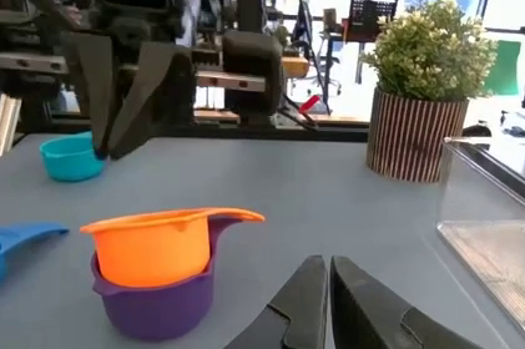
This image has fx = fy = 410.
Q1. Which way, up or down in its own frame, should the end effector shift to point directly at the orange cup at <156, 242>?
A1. To aim directly at the orange cup at <156, 242>, the end effector must shift, in its own frame, down.

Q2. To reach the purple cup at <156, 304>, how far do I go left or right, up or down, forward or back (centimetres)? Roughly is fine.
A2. To get to the purple cup at <156, 304>: 10 centimeters left, 9 centimeters down and 13 centimeters forward.

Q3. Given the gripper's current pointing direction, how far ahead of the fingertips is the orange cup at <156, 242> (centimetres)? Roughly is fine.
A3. About 14 centimeters.

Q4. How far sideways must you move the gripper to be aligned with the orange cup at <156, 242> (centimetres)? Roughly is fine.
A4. Maybe 10 centimeters left.

